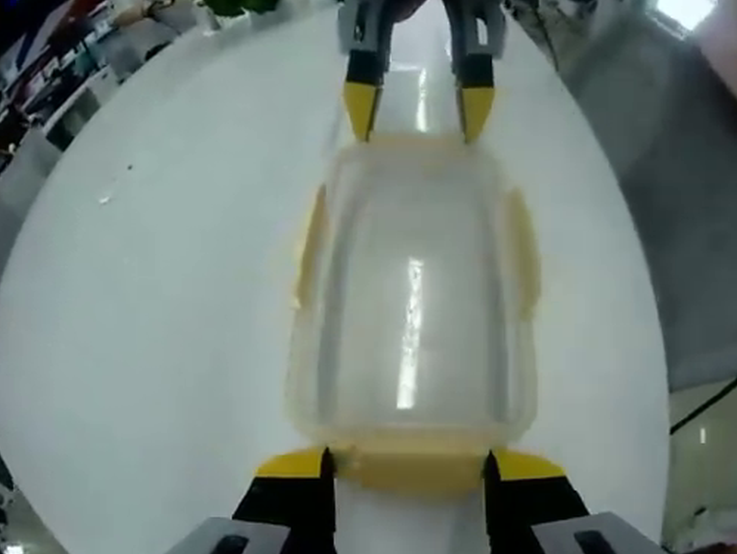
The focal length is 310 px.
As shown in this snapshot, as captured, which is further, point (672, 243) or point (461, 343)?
point (672, 243)

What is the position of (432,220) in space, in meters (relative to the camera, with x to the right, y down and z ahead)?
(0.041, -0.037, 0.202)

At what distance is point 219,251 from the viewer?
0.233 m

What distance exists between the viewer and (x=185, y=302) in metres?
0.217

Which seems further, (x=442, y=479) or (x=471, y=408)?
(x=471, y=408)

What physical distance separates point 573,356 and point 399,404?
118 millimetres

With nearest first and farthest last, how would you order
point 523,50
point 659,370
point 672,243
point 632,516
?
point 632,516, point 659,370, point 672,243, point 523,50

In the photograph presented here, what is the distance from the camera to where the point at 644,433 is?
13.0 centimetres

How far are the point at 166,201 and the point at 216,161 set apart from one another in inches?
2.68

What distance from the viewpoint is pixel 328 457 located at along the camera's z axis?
99 millimetres

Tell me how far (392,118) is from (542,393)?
273 millimetres

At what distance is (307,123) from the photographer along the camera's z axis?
29.7 cm

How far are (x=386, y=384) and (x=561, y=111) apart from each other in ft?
1.168

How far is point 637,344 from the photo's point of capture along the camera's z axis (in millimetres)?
159

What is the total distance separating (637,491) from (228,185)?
16.36 inches

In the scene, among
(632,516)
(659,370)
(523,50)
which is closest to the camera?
(632,516)

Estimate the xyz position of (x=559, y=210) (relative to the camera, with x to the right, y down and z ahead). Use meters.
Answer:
(0.151, -0.057, 0.216)

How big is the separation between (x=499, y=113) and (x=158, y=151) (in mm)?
428

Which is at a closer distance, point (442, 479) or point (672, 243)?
point (442, 479)

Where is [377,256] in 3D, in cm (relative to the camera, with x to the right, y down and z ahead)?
(0.5, -1.3, 19.6)

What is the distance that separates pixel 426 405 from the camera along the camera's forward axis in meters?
0.144

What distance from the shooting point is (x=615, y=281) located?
183mm

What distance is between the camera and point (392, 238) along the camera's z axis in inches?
7.87
